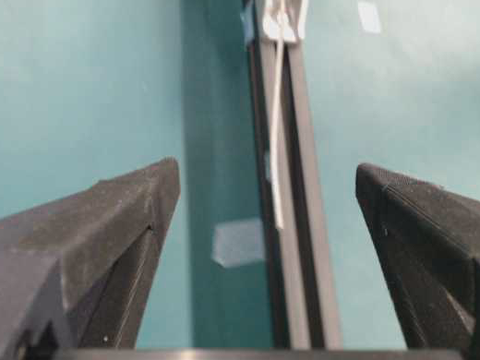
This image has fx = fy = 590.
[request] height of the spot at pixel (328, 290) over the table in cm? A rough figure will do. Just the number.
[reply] 3
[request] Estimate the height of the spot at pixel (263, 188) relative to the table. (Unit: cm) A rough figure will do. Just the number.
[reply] 3
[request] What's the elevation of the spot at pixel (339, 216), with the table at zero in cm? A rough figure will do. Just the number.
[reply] 0
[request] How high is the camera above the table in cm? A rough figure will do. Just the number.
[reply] 24
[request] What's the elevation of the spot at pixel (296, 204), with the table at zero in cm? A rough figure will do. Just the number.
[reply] 3
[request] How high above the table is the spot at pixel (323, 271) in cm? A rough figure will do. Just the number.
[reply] 3
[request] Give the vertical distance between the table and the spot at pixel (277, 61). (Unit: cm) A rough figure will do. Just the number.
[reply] 4
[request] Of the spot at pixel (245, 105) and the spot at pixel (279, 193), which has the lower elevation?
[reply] spot at pixel (245, 105)
